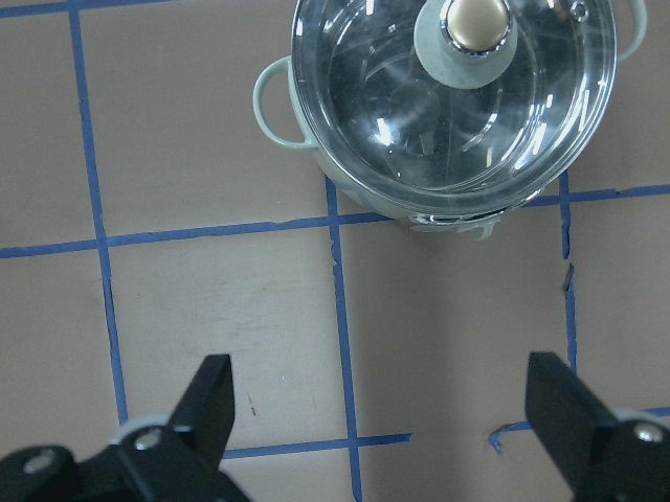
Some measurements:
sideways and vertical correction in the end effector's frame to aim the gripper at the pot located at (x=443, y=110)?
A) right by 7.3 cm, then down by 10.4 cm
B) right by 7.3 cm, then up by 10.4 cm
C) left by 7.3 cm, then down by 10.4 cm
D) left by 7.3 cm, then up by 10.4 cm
B)
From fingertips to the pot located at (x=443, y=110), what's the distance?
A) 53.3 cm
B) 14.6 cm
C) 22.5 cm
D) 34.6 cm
D)
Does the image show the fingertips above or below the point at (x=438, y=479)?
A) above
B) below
A)
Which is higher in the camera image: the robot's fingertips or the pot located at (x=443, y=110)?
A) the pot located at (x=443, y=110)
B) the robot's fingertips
A)
